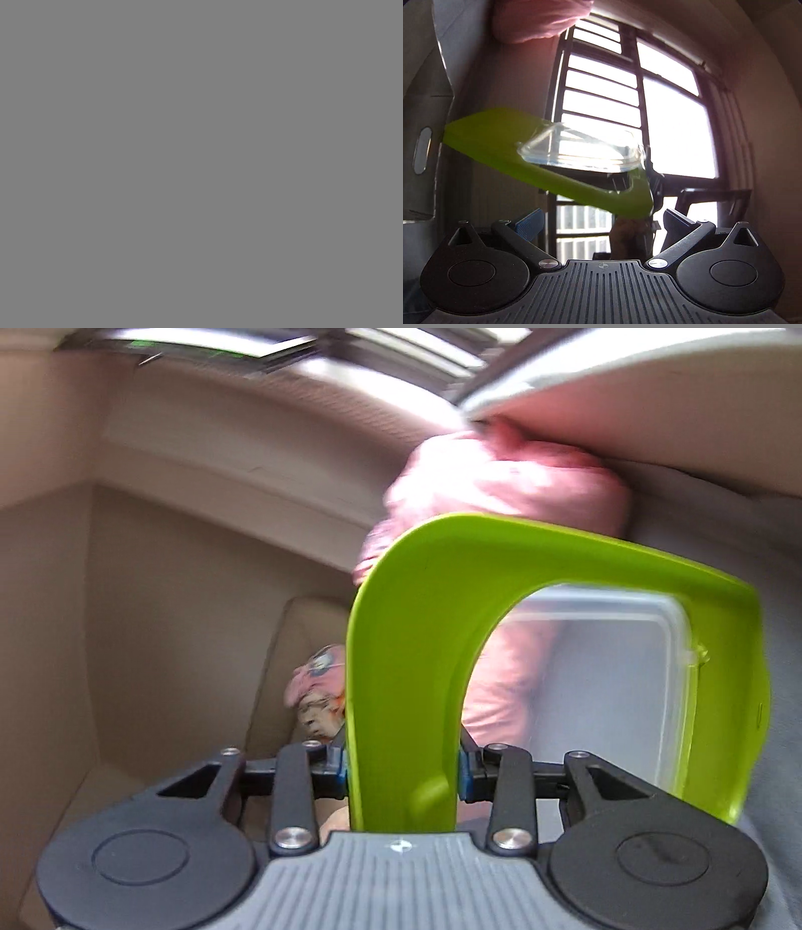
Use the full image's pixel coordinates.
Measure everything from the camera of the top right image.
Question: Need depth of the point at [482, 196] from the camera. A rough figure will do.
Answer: Approximately 55 centimetres.

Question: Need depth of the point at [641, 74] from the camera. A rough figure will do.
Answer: Approximately 111 centimetres.

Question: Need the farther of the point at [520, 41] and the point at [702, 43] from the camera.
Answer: The point at [702, 43].

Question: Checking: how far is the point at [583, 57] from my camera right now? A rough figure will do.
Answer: Approximately 95 centimetres.

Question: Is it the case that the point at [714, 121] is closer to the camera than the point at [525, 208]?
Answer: No.

